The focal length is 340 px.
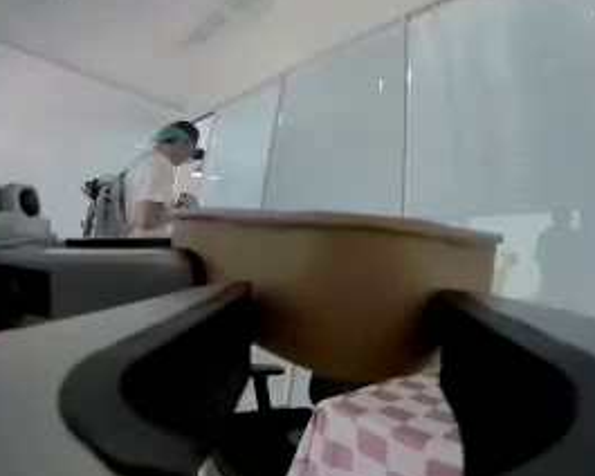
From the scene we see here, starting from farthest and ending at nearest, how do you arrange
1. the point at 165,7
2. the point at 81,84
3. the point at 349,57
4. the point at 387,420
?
1. the point at 81,84
2. the point at 165,7
3. the point at 349,57
4. the point at 387,420

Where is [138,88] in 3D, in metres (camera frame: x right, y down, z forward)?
(-1.901, -1.600, 3.548)

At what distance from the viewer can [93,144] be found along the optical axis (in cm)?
328.6

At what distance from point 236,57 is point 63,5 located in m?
2.006

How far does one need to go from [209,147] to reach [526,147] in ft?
8.771

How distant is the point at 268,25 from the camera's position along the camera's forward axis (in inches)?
99.28

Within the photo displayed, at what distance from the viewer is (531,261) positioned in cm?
104.8

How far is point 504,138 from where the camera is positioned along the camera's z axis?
1.109 meters

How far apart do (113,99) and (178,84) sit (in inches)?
31.68

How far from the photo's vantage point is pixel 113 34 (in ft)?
10.325

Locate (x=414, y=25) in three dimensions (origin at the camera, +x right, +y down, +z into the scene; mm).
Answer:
(585, -1062, 1418)

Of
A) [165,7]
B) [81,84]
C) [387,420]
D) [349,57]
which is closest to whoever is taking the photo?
[387,420]

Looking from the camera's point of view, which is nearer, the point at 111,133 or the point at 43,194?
the point at 43,194

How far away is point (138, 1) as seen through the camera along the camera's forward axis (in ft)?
8.947

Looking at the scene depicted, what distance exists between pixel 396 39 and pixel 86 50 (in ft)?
11.138

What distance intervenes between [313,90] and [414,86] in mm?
774

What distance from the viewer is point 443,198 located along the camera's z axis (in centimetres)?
131.5

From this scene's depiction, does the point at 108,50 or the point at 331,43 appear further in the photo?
the point at 108,50

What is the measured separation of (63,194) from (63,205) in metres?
0.109

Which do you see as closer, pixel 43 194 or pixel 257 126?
pixel 257 126

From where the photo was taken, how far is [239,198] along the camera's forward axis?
2.553 metres

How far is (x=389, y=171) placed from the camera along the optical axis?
1524mm

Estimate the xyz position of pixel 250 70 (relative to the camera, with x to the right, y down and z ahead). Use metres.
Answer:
(-0.440, -1.383, 2.640)
